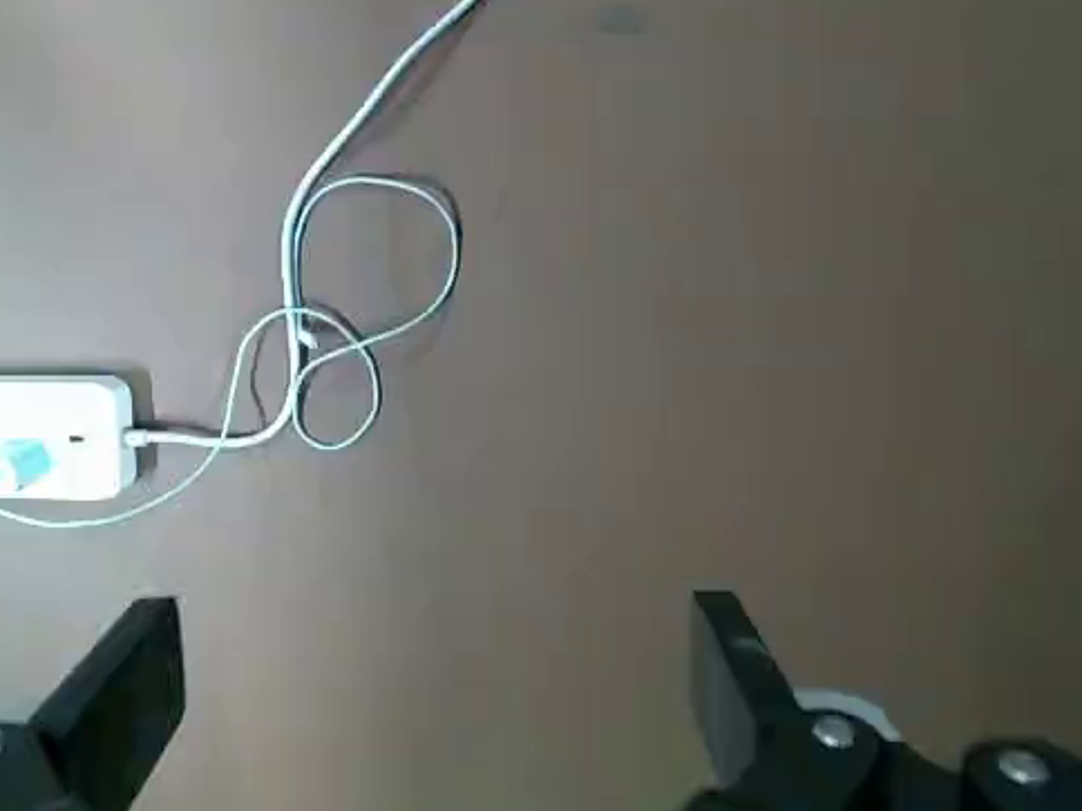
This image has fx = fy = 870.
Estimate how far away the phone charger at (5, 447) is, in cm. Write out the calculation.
Actual span ~ 8.9 cm
Edges: (5, 376), (5, 497)
Span in pixels = 497 - 376 = 121 px
Distance from the camera = focal length * actual span / span in pixels = 870 * 8.9 / 121 = 64.0 cm
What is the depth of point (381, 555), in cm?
65.6
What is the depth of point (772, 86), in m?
0.594
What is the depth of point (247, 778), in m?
0.687
